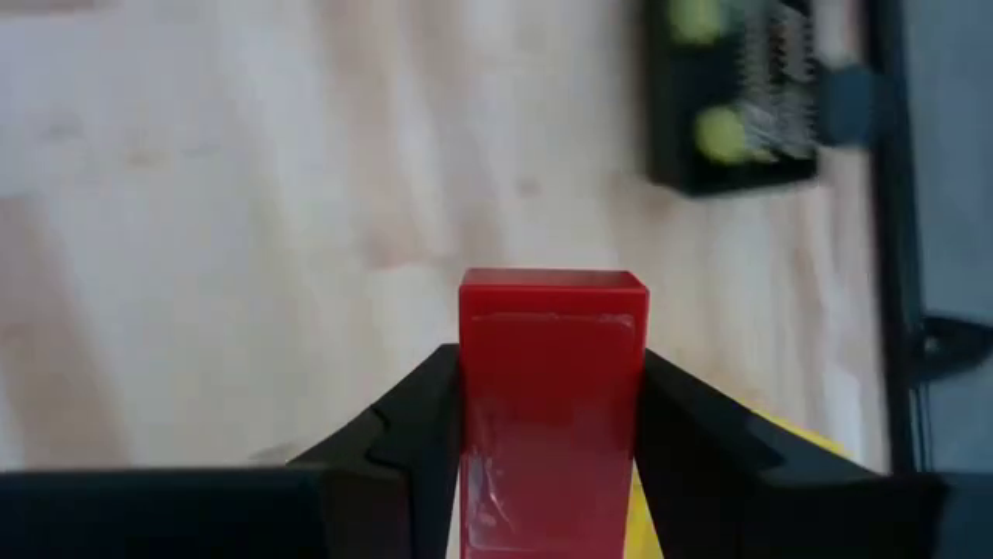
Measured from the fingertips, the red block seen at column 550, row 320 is 0.9 inches away.
